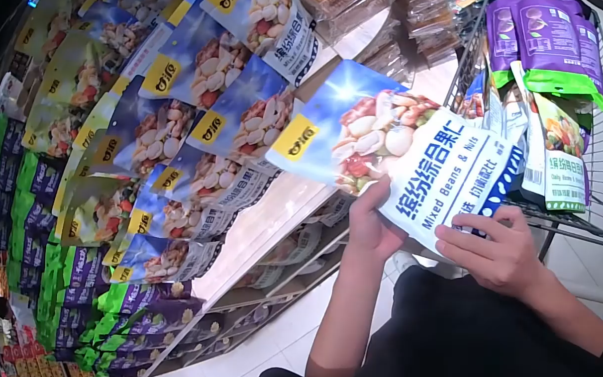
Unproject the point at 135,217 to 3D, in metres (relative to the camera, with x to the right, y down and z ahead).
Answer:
(-0.394, 0.057, 0.637)

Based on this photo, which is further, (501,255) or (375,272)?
(375,272)

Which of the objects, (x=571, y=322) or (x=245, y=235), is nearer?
(x=571, y=322)

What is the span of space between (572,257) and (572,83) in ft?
3.02

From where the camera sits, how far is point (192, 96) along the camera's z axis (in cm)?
52.4

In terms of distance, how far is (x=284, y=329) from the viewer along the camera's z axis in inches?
62.69

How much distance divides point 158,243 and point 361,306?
1.718 ft

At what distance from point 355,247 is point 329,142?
0.484 ft

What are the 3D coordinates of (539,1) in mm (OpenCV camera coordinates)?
(558, -513, 497)

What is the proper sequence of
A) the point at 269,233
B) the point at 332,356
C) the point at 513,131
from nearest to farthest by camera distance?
the point at 332,356 < the point at 513,131 < the point at 269,233

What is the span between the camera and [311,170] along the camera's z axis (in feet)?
1.38

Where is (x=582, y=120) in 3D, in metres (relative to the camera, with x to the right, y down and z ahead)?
(0.731, -0.208, 0.549)

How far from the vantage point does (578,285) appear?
936 millimetres

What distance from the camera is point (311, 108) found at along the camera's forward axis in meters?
0.46

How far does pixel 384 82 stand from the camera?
44.7 centimetres

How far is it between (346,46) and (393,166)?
396 mm

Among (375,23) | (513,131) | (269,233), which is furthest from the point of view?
(269,233)

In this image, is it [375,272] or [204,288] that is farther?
[204,288]

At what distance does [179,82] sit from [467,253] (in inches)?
20.46

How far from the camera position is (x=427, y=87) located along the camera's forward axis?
87.3 cm

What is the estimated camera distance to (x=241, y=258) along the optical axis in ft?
2.80

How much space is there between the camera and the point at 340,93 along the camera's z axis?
0.46 meters

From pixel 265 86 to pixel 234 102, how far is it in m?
0.07
